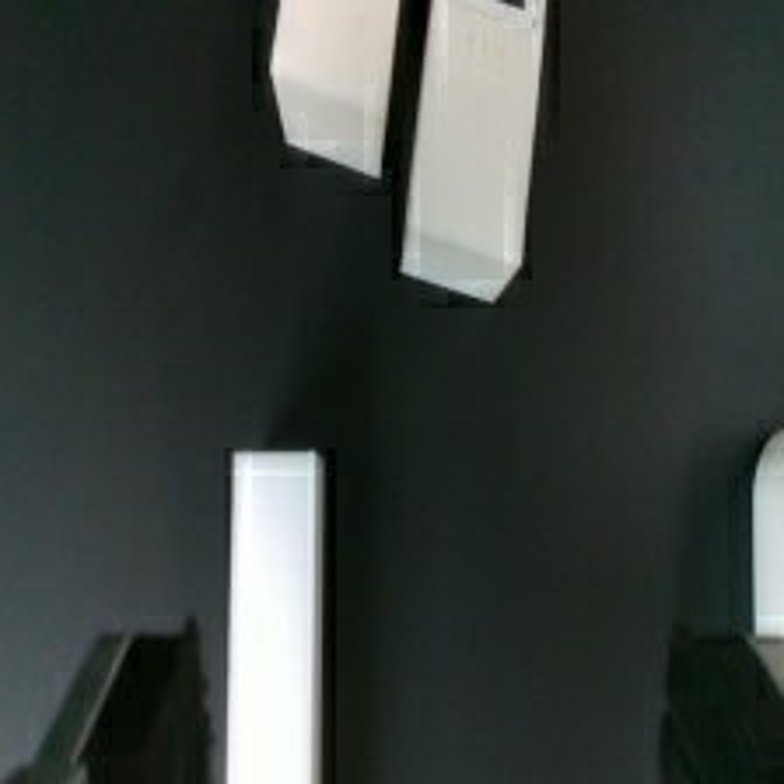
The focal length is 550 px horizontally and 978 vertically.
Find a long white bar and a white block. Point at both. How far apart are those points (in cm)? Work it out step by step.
Long white bar: at (274, 495), depth ≈ 13.9 cm
White block: at (484, 61), depth ≈ 15.0 cm
Gap in the image plane ≈ 8.5 cm
Depth gap = 15.0 − 13.9 = 1.1 cm
Total distance = √(gap in the image plane² + depth gap²) = √(8.5² + 1.1²) = 8.6 cm
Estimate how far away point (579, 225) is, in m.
0.180
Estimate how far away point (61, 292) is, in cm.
16.8
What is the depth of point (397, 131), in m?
0.178
